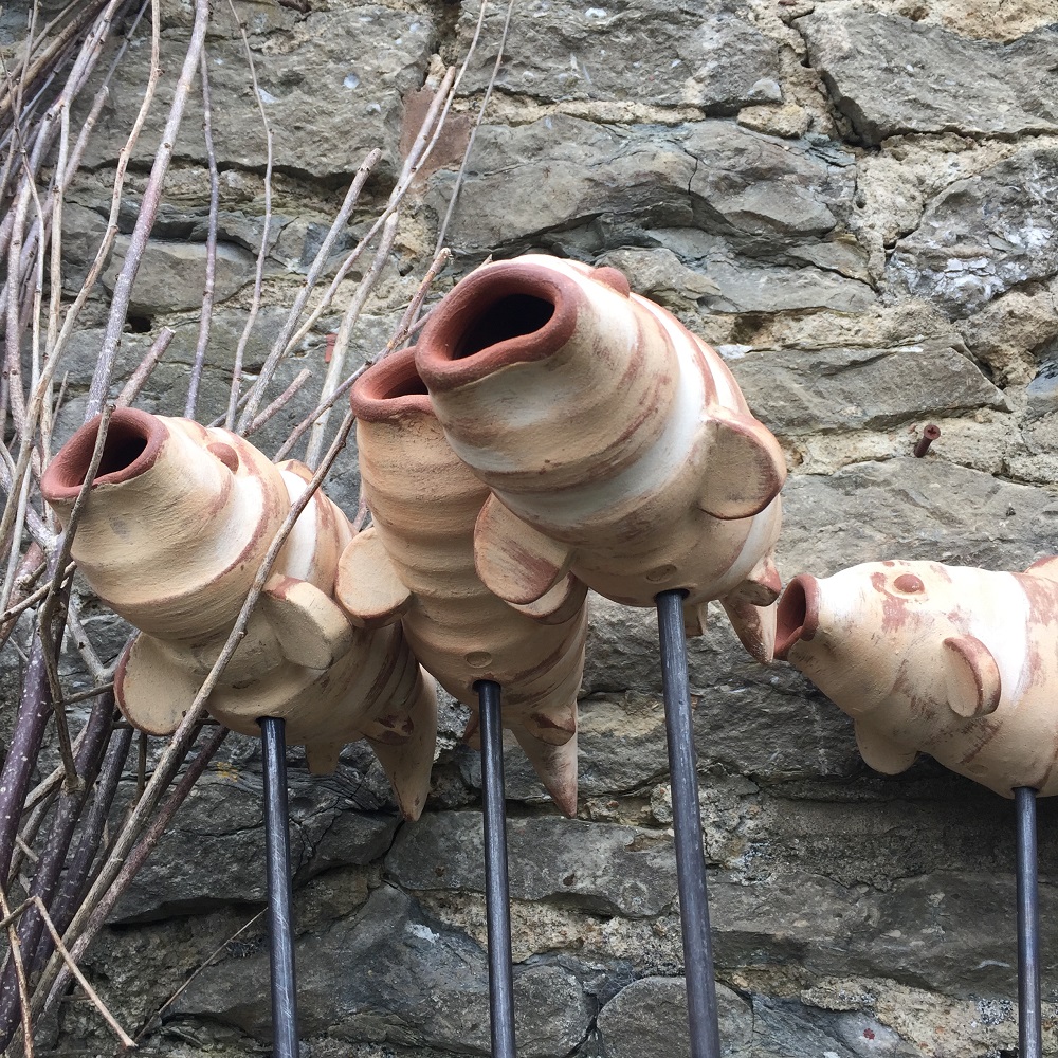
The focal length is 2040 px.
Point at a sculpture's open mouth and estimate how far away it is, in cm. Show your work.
Pixel: (497, 324)
Edges: (419, 364), (576, 284)
Apparent size = √((576 − 419)² + (364 − 284)²) = 176 px
True size ≈ 8.8 cm
Depth = focal length × true size ÷ apparent size = 2040 × 8.8 ÷ 176 = 102.0 cm
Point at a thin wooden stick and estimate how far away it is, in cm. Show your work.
Pixel: (210, 244)
Edges: (194, 416), (203, 44)
Apparent size = √((203 − 194)² + (416 − 44)²) = 372 px
True size ≈ 26.6 cm
Depth = focal length × true size ÷ apparent size = 2040 × 26.6 ÷ 372 = 145.9 cm
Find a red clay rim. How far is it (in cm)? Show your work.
Pixel: (116, 441)
Edges: (40, 487), (162, 424)
Apparent size = √((162 − 40)² + (487 − 424)²) = 137 px
True size ≈ 7.5 cm
Depth = focal length × true size ÷ apparent size = 2040 × 7.5 ÷ 137 = 111.7 cm
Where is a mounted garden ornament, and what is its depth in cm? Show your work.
Pixel: (451, 584)
Edges: (352, 390), (575, 809)
Apparent size = √((575 − 352)² + (809 − 390)²) = 475 px
True size ≈ 26.7 cm
Depth = focal length × true size ÷ apparent size = 2040 × 26.7 ÷ 475 = 114.7 cm
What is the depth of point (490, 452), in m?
1.012
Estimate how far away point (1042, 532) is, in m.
1.444
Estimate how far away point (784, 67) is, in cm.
165.7
